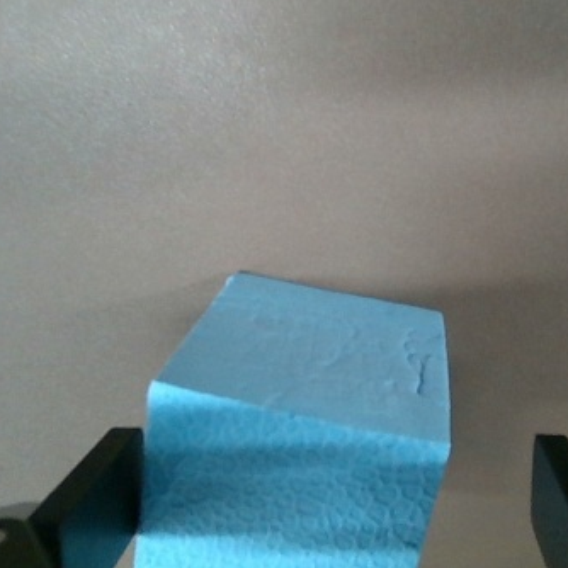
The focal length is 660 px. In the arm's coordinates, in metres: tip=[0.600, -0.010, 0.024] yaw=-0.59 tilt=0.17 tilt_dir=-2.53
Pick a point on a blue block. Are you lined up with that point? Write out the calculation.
Blue block: at (300, 480)
Going straight down, the gripper lands at: (339, 472)
Error right in the image ≈ -0.004 m
Error up in the image ≈ 0.017 m
Image right, in the arm's axes = (cos(yaw), sin(yaw)) = (cos(-0.59), sin(-0.59)) = (0.831, -0.556)
Image up, in the arm's axes = (-sin(yaw), cos(yaw)) = (0.556, 0.831)
Move = error right × image right + error up × image up = -0.004 × (0.831, -0.556) + 0.017 × (0.556, 0.831) = (0.006, 0.016) m
Target = tip + move = (0.600, -0.010) + (0.006, 0.016) = (0.606, 0.006) m
Length of the move = √(0.006² + 0.016²) = 0.017 m
Lined up (within 0.02 m)? 0.017 < 0.02, so yes
